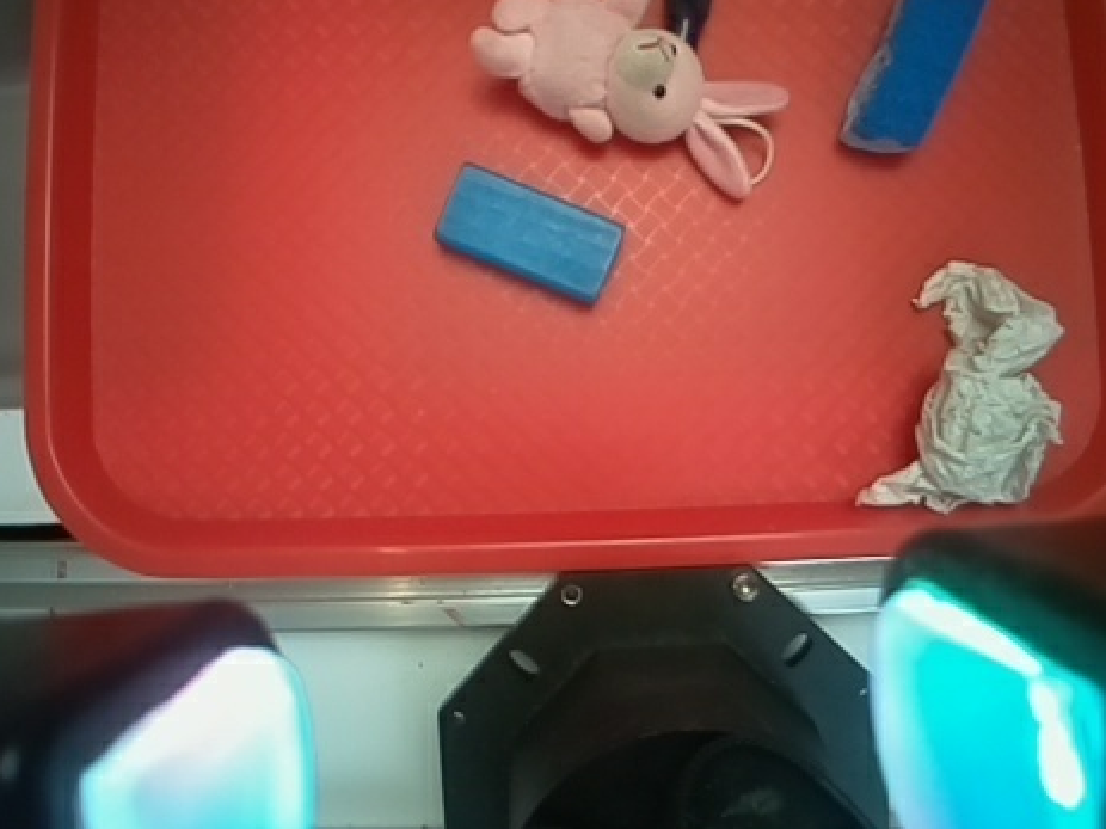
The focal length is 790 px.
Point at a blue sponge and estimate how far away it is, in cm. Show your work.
Position in the image: (916, 65)
Opposite edges: (877, 49), (952, 86)
Span in pixels = √((952 - 877)² + (86 - 49)²) = 84 px
True span ≈ 3.1 cm
Distance = focal length · true span / span in pixels = 790 · 3.1 / 84 = 29.2 cm
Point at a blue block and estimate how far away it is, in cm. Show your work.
Position in the image: (529, 232)
Opposite edges: (447, 201), (613, 269)
Span in pixels = √((613 - 447)² + (269 - 201)²) = 179 px
True span ≈ 6.5 cm
Distance = focal length · true span / span in pixels = 790 · 6.5 / 179 = 28.7 cm
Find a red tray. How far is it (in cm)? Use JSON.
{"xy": [232, 431], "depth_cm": 29.1}
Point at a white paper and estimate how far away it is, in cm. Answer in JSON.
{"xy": [980, 388], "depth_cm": 27.7}
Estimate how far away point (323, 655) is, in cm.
28.9
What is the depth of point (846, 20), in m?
0.300
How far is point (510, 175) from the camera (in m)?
0.296
